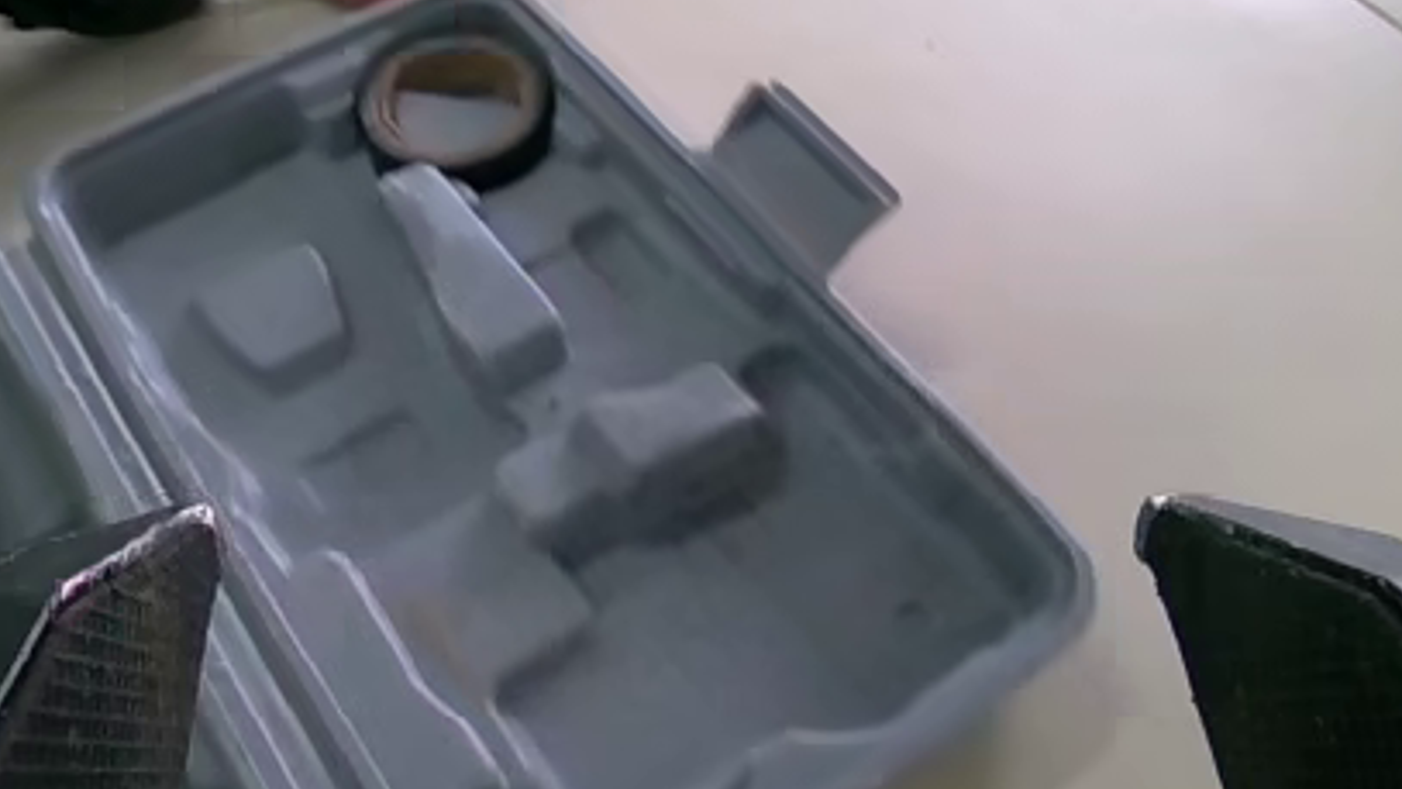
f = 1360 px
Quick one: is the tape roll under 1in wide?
no

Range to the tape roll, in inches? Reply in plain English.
The range from the camera to the tape roll is 11.9in.

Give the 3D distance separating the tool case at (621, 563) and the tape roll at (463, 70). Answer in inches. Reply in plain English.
The segment joining the tool case at (621, 563) and the tape roll at (463, 70) has a length of 4.9in.

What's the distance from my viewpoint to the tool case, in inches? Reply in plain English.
The depth of the tool case is 9.5in.

